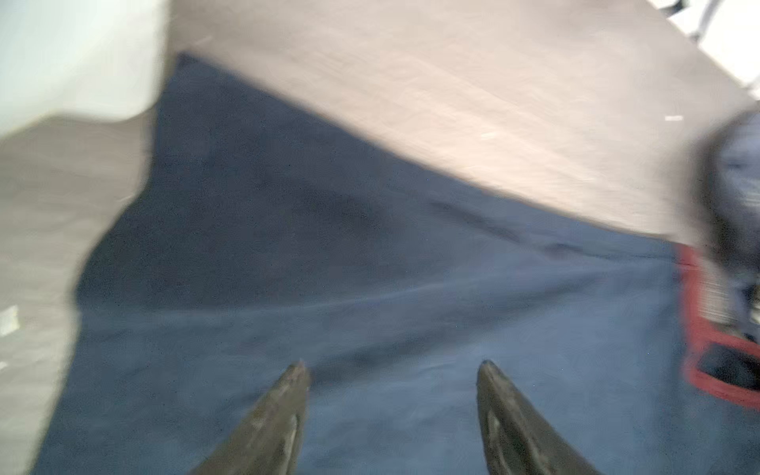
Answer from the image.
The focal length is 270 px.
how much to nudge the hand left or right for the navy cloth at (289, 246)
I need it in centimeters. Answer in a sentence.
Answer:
To be in line with the navy cloth at (289, 246), the fingertips should slide 5.3 centimeters left.
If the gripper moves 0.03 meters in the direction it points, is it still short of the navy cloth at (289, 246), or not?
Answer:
Yes.
